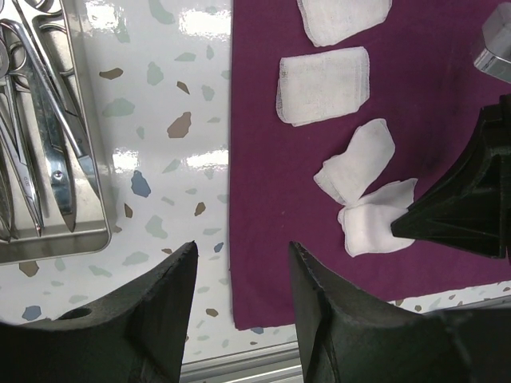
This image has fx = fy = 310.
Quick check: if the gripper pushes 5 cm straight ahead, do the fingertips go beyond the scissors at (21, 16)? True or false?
false
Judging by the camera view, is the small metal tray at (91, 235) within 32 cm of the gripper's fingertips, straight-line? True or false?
true
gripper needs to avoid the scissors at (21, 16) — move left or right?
right
